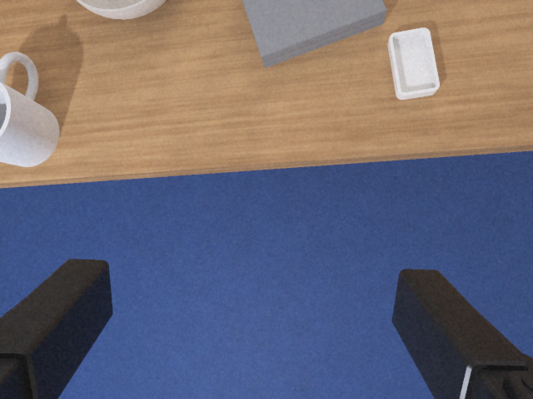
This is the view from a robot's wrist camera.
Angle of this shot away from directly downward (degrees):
12°
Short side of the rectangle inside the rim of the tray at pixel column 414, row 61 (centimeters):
3 cm
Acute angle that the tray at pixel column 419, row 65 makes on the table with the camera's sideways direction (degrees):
84°
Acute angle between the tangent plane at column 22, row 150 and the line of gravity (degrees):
3°
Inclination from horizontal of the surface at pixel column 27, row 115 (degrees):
88°
